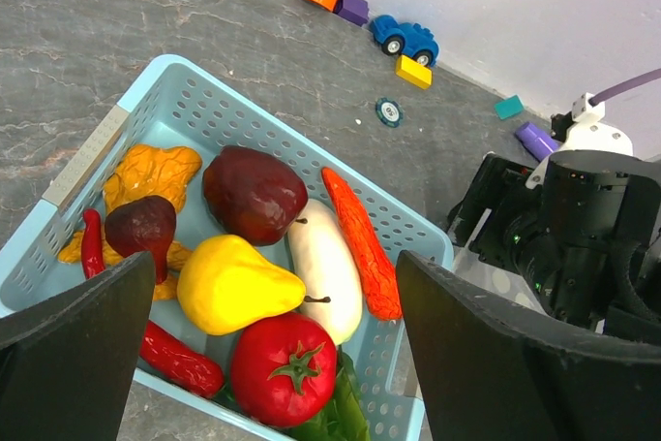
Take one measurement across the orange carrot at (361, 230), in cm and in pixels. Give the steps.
Physical size ≈ 12.4 cm
Edges: (343, 179), (392, 319)
Size in the image = sqrt((392 - 343)^2 + (319 - 179)^2) = 148 px
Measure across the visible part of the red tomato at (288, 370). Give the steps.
Physical size ≈ 7.6 cm
Edges: (234, 352), (333, 385)
Size in the image = sqrt((333 - 234)^2 + (385 - 352)^2) = 104 px
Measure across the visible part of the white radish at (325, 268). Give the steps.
Physical size ≈ 12.4 cm
Edges: (313, 199), (338, 344)
Size in the image = sqrt((338 - 313)^2 + (344 - 199)^2) = 147 px
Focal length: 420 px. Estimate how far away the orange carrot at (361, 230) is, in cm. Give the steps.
Depth = focal length * physical size / size in the image = 420 * 12.4 / 148 = 35.2 cm
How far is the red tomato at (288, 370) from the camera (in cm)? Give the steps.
Depth = focal length * physical size / size in the image = 420 * 7.6 / 104 = 30.7 cm
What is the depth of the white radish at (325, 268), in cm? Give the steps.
Depth = focal length * physical size / size in the image = 420 * 12.4 / 147 = 35.4 cm
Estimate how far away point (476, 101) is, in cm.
60.8
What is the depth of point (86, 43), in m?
0.375
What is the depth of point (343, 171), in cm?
34.8
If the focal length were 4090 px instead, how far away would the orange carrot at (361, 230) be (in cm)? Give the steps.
Depth = focal length * physical size / size in the image = 4090 * 12.4 / 148 = 342.7 cm
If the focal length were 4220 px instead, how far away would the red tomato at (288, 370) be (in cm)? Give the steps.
Depth = focal length * physical size / size in the image = 4220 * 7.6 / 104 = 308.4 cm
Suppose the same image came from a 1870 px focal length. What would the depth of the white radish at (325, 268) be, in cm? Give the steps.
Depth = focal length * physical size / size in the image = 1870 * 12.4 / 147 = 157.7 cm
